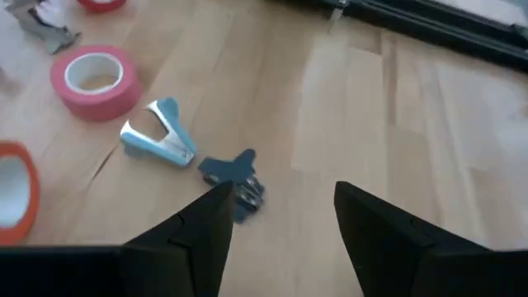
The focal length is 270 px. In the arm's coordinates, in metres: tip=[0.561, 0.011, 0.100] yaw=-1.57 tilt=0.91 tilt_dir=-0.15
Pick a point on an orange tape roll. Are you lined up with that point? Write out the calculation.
Orange tape roll: at (19, 176)
Going straight down, the gripper lands at: (249, 245)
Error right in the image ≈ -0.159 m
Error up in the image ≈ 0.034 m
Image right, in the arm's axes = (cos(yaw), sin(yaw)) = (cos(-1.57), sin(-1.57)) = (0.001, -1.000)
Image up, in the arm's axes = (-sin(yaw), cos(yaw)) = (1.000, 0.001)
Move = error right · image right + error up · image up = -0.159 · (0.001, -1.000) + 0.034 · (1.000, 0.001) = (0.034, 0.159) m
Goal = tip + move = (0.561, 0.011) + (0.034, 0.159) = (0.595, 0.170) m
Distance to move = √(0.034² + 0.159²) = 0.163 m
Lined up (within 0.02 m)? 0.163 ≥ 0.02, so no
